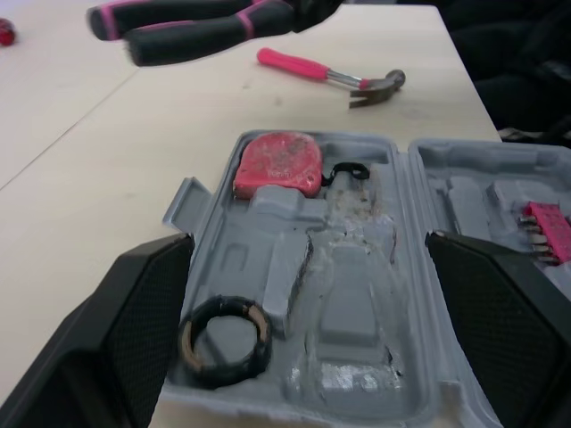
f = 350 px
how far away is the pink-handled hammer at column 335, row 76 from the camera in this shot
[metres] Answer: 0.386 metres
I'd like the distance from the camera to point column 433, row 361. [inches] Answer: 5.8 inches
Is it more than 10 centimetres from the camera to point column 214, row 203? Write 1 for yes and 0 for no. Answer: 1
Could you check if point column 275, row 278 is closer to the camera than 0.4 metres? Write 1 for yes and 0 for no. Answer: 1
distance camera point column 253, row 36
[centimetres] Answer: 18.8 centimetres
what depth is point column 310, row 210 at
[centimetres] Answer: 22.4 centimetres
